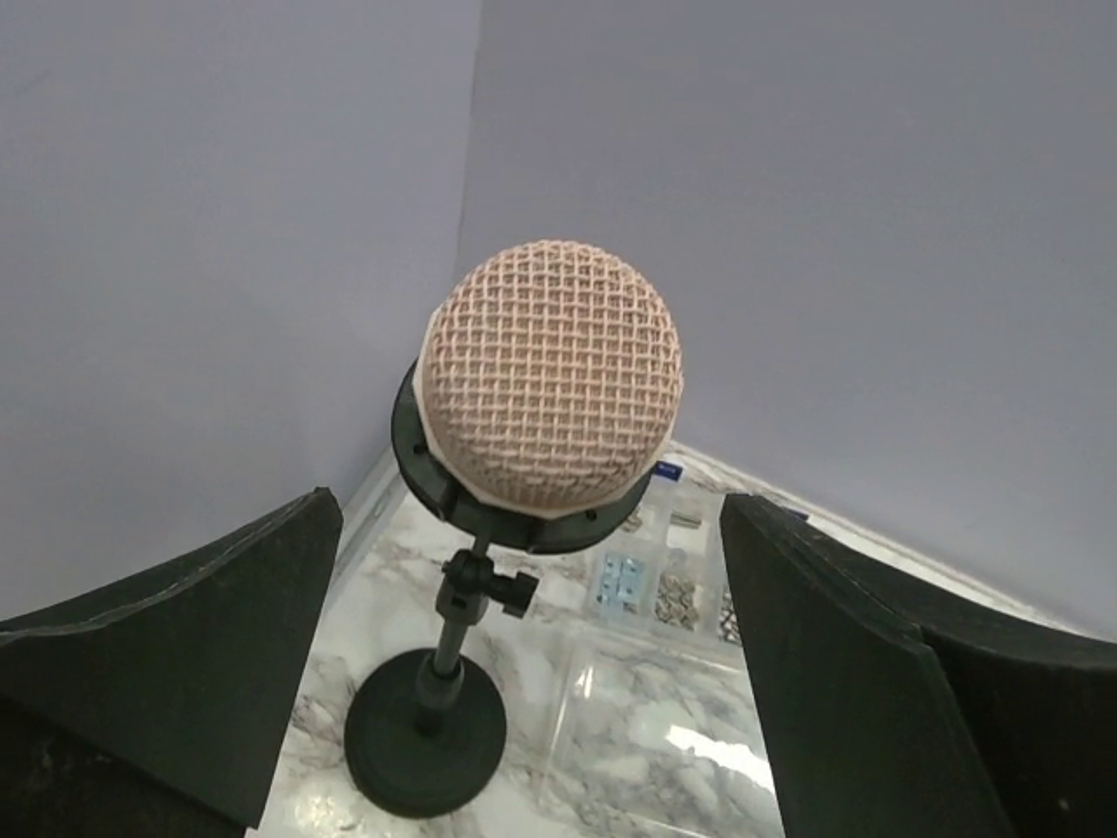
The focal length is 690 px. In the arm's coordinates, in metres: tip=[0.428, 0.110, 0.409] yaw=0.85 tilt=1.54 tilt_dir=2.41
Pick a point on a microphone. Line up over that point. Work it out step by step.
Microphone: at (533, 418)
Where the gripper would land: (533, 513)
Gap right in the picture ≈ -0.009 m
Gap up in the picture ≈ -0.011 m (measured parallel to the ground, though from here the point appears above the landing spot)
Picture right, in the arm's axes = (cos(yaw), sin(yaw)) = (cos(0.85), sin(0.85)) = (0.660, 0.751)
Picture up, in the arm's axes = (-sin(yaw), cos(yaw)) = (-0.751, 0.660)
Move = gap right * picture right + gap up * picture up = -0.009 * (0.660, 0.751) + (-0.011) * (-0.751, 0.660) = (0.002, -0.014) m
Goal = tip + move = (0.428, 0.110) + (0.002, -0.014) = (0.430, 0.096) m
Distance to move = sqrt(0.002^2 + (-0.014)^2) = 0.014 m
Lined up already (within 0.02 m)? 0.014 < 0.02, so yes
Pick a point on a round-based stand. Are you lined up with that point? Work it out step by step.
Round-based stand: at (412, 772)
Where the gripper would land: (533, 513)
Gap right in the picture ≈ -0.012 m
Gap up in the picture ≈ 0.019 m (measured parallel to the ground, though from here the point appears below the landing spot)
Picture right, in the arm's axes = (cos(yaw), sin(yaw)) = (cos(0.85), sin(0.85)) = (0.660, 0.751)
Picture up, in the arm's axes = (-sin(yaw), cos(yaw)) = (-0.751, 0.660)
Move = gap right * picture right + gap up * picture up = -0.012 * (0.660, 0.751) + 0.019 * (-0.751, 0.660) = (-0.022, 0.004) m
Goal = tip + move = (0.428, 0.110) + (-0.022, 0.004) = (0.406, 0.114) m
Distance to move = sqrt((-0.022)^2 + 0.004^2) = 0.022 m
Lined up (within 0.02 m)? 0.022 >= 0.02, so no
